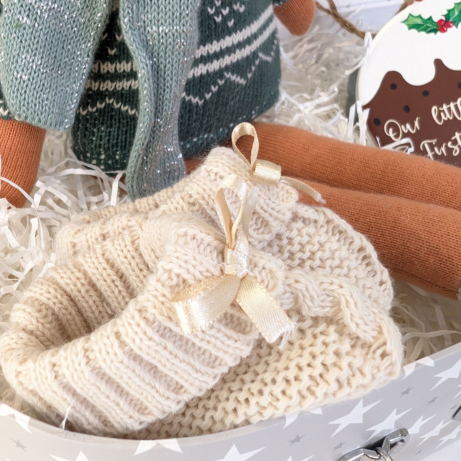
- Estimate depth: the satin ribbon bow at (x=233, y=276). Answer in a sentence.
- From the viewpoint of this photo, the satin ribbon bow at (x=233, y=276) is 0.193 metres away.
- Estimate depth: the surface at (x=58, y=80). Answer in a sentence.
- From the viewpoint of this photo, the surface at (x=58, y=80) is 0.252 metres away.
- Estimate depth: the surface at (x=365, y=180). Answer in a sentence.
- From the viewpoint of this photo, the surface at (x=365, y=180) is 0.283 metres away.
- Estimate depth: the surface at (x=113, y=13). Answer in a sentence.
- From the viewpoint of this photo, the surface at (x=113, y=13) is 0.267 metres away.
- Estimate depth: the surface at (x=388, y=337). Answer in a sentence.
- From the viewpoint of this photo, the surface at (x=388, y=337) is 0.202 metres away.
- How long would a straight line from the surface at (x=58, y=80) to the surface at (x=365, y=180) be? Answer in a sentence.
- The straight-line distance between the surface at (x=58, y=80) and the surface at (x=365, y=180) is 0.124 metres.
